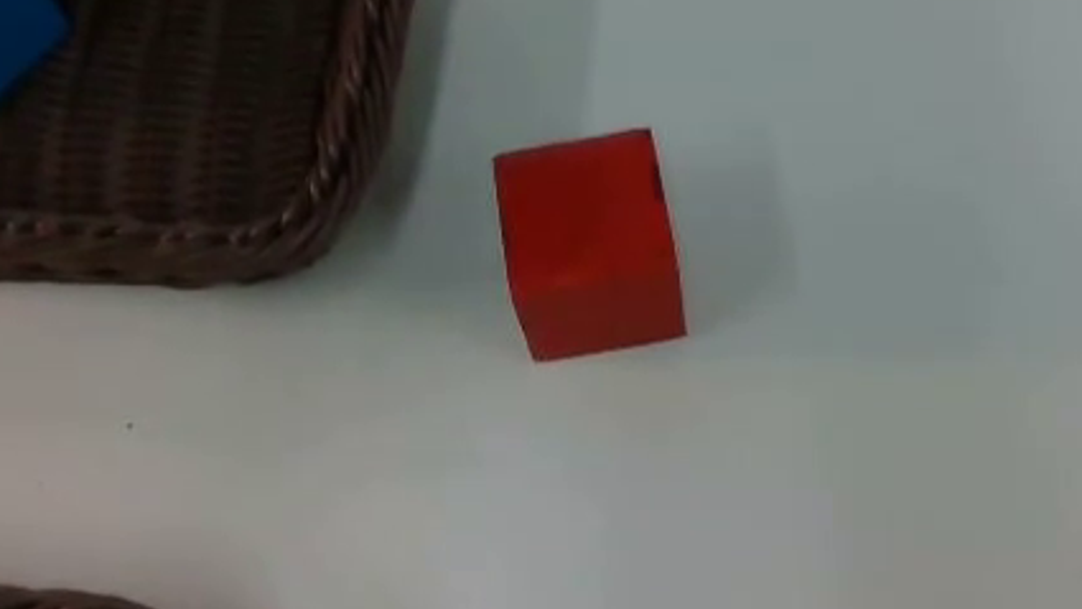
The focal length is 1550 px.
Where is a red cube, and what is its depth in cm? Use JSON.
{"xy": [589, 248], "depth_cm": 45.0}
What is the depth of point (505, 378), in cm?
48.8
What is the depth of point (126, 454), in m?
0.49
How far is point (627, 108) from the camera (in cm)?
53.1
